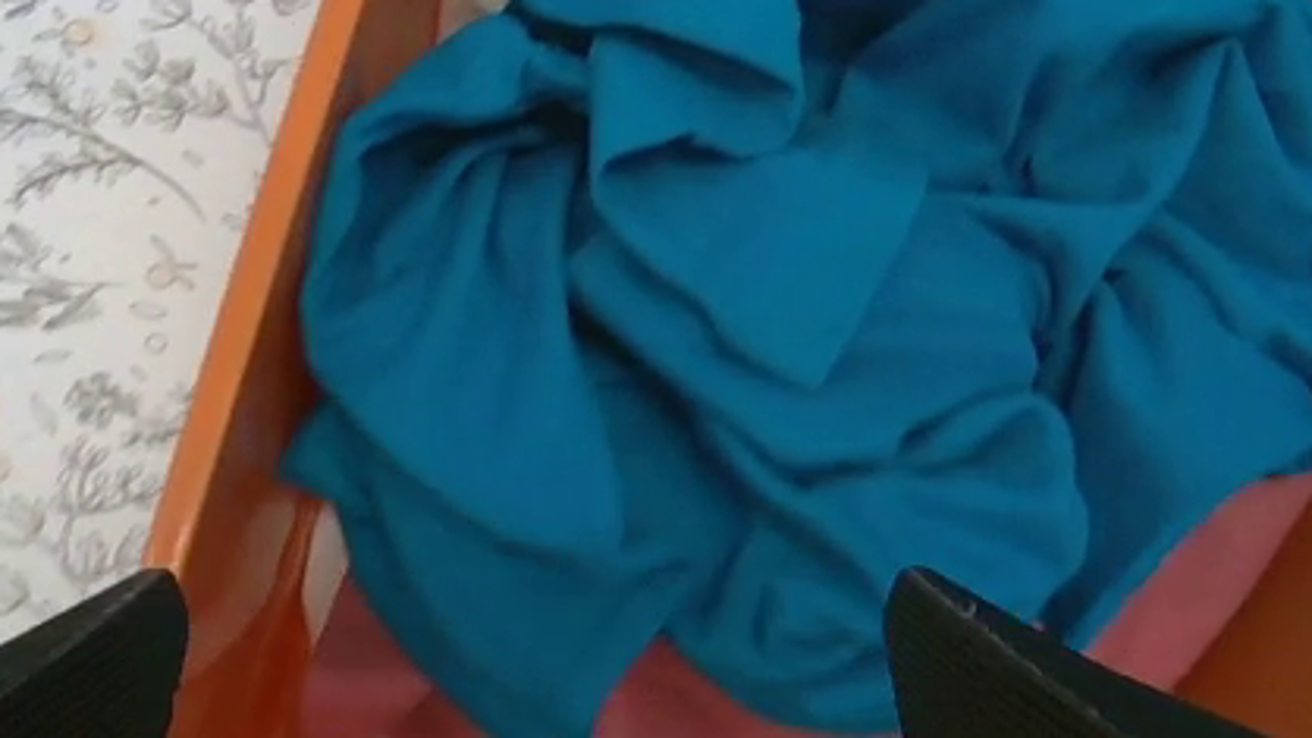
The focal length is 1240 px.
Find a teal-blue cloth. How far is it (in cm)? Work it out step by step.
Position in the image: (852, 233)
Opposite edges: (426, 58), (1175, 541)
Size in pixels = √((1175 − 426)² + (541 − 58)²) = 891 px
True size ≈ 18.8 cm
Depth = focal length × true size ÷ size in pixels = 1240 × 18.8 ÷ 891 = 26.2 cm
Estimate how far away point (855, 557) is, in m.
0.233
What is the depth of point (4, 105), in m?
0.410
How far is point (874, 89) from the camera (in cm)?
30.2
